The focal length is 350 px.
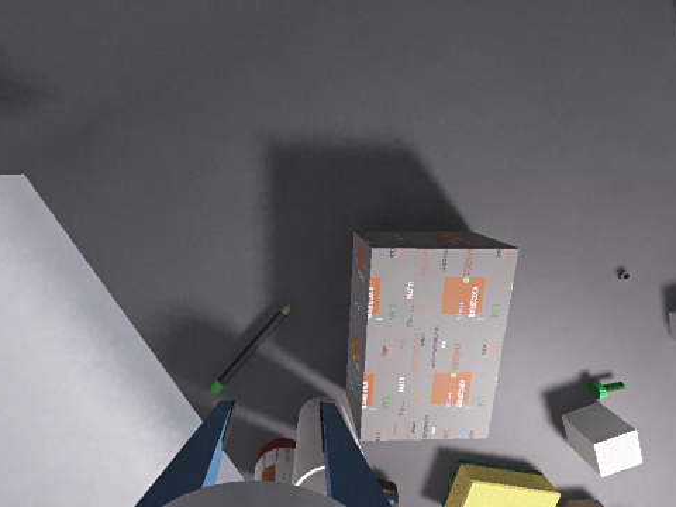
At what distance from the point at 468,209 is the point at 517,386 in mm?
225

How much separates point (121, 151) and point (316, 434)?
33.0 centimetres

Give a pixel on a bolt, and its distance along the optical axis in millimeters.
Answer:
(599,387), 438 millimeters

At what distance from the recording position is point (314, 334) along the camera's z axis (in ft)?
1.275

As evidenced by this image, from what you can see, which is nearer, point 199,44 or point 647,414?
point 199,44

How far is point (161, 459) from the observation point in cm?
120.0

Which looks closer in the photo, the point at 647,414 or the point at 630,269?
the point at 630,269

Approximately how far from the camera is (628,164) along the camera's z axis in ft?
1.289

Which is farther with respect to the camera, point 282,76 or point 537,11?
point 537,11

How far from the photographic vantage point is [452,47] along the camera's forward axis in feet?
1.111

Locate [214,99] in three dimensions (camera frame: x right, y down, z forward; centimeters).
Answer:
(-11.6, -14.3, 31.7)

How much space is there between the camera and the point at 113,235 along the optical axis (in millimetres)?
331

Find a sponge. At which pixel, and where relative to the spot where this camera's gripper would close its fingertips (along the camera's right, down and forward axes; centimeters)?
(497, 486), offset (21.3, 19.1, 25.1)

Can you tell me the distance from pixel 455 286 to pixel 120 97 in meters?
0.328

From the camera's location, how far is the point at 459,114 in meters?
0.355

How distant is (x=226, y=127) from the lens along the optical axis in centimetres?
32.4

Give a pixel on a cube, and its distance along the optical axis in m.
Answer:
(602, 438), 0.420 m

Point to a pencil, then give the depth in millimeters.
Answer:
(251, 348), 371 millimeters

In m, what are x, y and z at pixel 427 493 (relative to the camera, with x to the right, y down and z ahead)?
(0.109, 0.305, 0.464)

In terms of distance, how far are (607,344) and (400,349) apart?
282mm

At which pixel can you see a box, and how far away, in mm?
(426,333), 321 mm

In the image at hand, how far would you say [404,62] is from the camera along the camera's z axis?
33.5 cm
